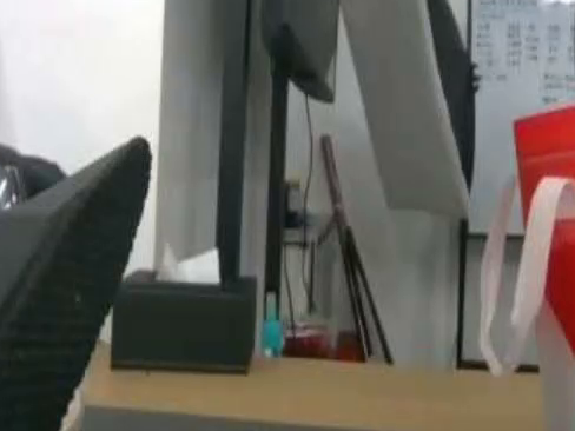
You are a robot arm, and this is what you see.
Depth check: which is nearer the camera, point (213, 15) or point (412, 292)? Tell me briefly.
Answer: Point (213, 15), by the look of it.
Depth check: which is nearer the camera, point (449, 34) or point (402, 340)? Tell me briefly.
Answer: Point (449, 34), by the look of it.
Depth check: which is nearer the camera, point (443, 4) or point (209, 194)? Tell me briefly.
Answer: Point (209, 194), by the look of it.
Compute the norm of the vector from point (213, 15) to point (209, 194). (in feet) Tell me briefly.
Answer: Approximately 0.9 feet.
